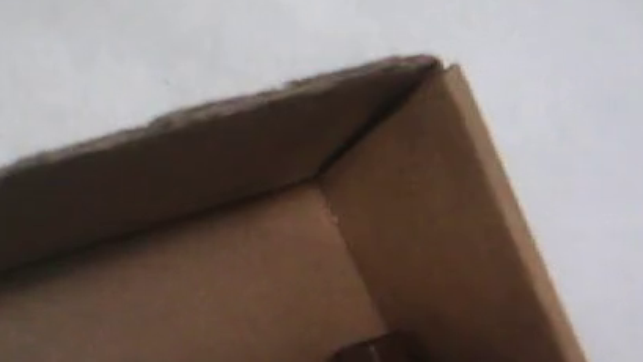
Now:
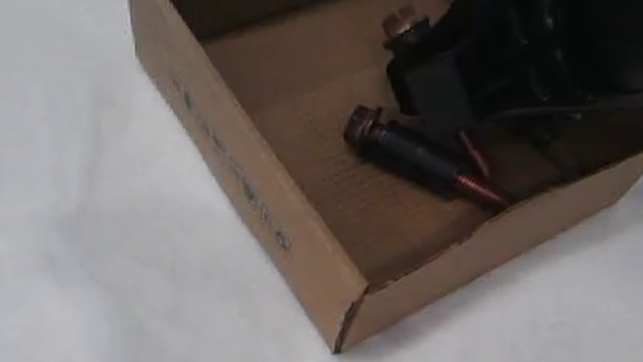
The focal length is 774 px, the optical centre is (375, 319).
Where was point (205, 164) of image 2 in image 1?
out of view
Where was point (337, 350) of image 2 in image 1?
out of view
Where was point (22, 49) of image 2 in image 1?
out of view
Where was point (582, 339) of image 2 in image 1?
out of view
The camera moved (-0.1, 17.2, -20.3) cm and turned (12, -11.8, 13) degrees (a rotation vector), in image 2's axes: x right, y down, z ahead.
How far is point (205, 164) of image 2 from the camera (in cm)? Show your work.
In image 1: out of view, so can't triangulate
Depth ≈ 31.1 cm
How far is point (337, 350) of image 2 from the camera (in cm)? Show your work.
In image 1: out of view, so can't triangulate
Depth ≈ 28.2 cm
